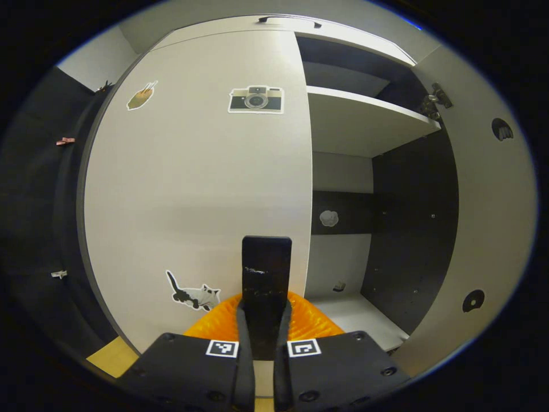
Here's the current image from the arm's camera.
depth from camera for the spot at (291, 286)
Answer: 13.7cm
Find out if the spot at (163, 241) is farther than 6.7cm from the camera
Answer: Yes
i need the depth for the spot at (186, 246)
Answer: 13.6cm
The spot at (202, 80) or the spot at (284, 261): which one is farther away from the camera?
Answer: The spot at (202, 80)
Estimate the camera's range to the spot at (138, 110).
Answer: 13.4cm
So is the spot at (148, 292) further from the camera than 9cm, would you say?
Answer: Yes
